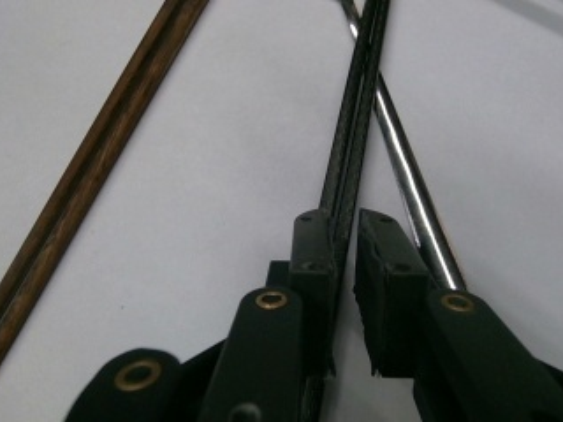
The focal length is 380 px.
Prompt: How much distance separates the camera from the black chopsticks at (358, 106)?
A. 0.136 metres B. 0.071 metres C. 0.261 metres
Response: A

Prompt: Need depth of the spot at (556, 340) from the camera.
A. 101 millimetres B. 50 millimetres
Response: A

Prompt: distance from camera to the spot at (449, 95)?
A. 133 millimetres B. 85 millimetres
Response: A

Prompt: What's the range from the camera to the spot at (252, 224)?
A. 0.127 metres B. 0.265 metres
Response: A

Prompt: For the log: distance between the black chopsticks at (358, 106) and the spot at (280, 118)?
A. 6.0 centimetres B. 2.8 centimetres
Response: B

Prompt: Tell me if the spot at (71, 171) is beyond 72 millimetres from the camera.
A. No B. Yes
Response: B

